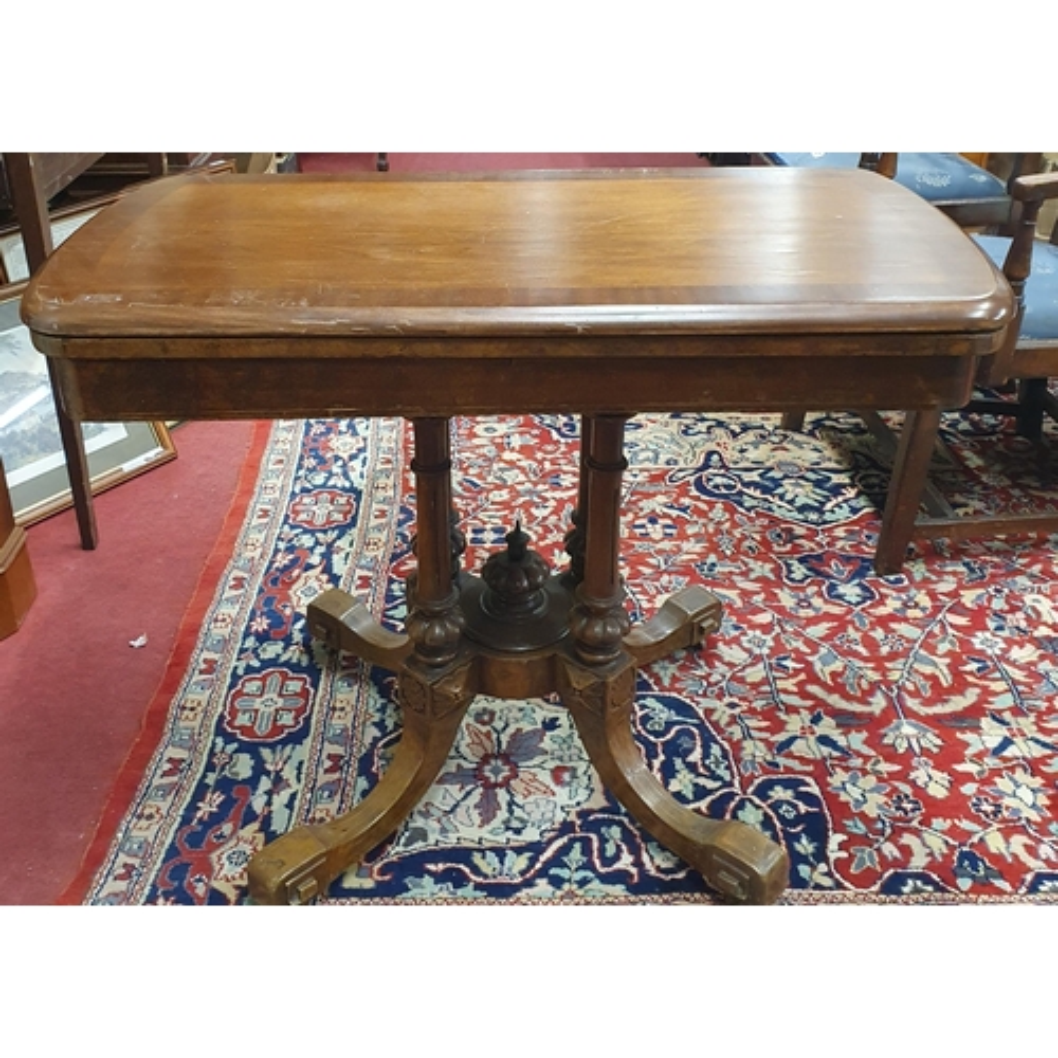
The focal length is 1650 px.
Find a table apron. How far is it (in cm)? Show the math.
Pixel: (506, 388)
Edge pixels: (62, 388), (970, 381)
Size in the image = sqrt((970 - 62)^2 + (388 - 381)^2) = 908 px
True size ≈ 82.0 cm
Distance from the camera = focal length * true size / size in the image = 1650 * 82.0 / 908 = 149.0 cm
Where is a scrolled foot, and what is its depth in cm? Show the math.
Pixel: (743, 864)
Edge pixels: (705, 845), (786, 885)
Size in the image = sqrt((786 - 705)^2 + (885 - 845)^2) = 90 px
True size ≈ 9.7 cm
Distance from the camera = focal length * true size / size in the image = 1650 * 9.7 / 90 = 177.8 cm
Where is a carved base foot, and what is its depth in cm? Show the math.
Pixel: (654, 805)
Edge pixels: (563, 671), (767, 902)
Size in the image = sqrt((767 - 563)^2 + (902 - 671)^2) = 308 px
True size ≈ 34.2 cm
Distance from the camera = focal length * true size / size in the image = 1650 * 34.2 / 308 = 183.2 cm
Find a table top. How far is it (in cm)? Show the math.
Pixel: (515, 261)
Edge pixels: (41, 269), (980, 261)
Size in the image = sqrt((980 - 41)^2 + (269 - 261)^2) = 939 px
True size ≈ 88.2 cm
Distance from the camera = focal length * true size / size in the image = 1650 * 88.2 / 939 = 155.0 cm
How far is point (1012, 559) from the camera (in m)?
2.426
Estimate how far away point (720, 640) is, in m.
2.227
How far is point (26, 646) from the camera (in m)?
2.200
